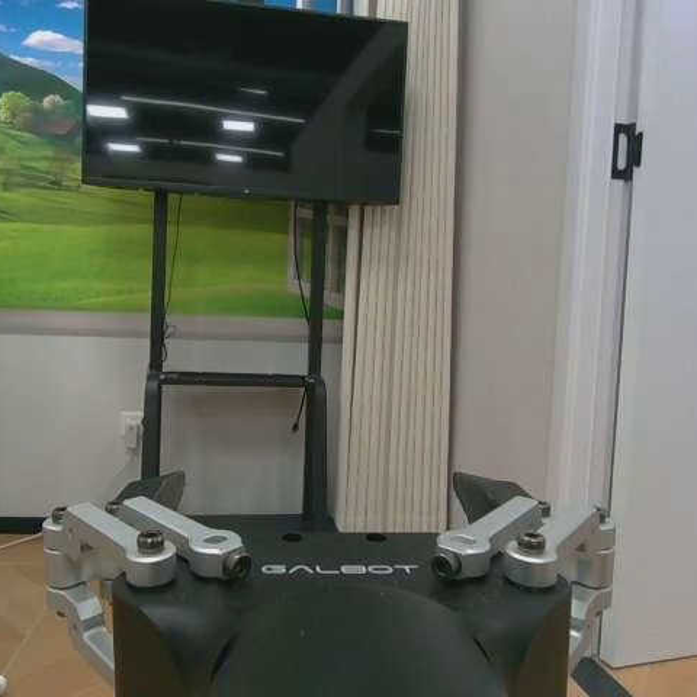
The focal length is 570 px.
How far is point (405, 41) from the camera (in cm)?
173.0
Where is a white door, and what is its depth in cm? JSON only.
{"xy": [691, 334], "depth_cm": 131.6}
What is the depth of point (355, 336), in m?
1.890
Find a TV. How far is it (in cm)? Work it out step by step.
Pixel: (243, 98)
Endpoints: (84, 91), (402, 109)
Size in the image = √((402 - 84)² + (109 - 91)²) = 319 px
Real size ≈ 94.1 cm
Depth = focal length × real size / size in the image = 570 × 94.1 / 319 = 168.1 cm
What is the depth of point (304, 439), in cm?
203.7
